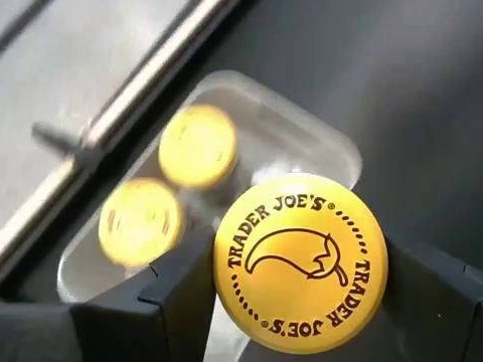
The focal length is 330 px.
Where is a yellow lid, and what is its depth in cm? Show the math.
Position in the image: (302, 259)
Edge pixels: (214, 263), (386, 263)
Span in the image = 386 - 214 = 172 px
Actual span ≈ 4.5 cm
Distance = focal length · actual span / span in the image = 330 · 4.5 / 172 = 8.6 cm
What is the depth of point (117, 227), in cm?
18.8
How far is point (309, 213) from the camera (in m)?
0.086
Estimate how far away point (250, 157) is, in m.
0.320
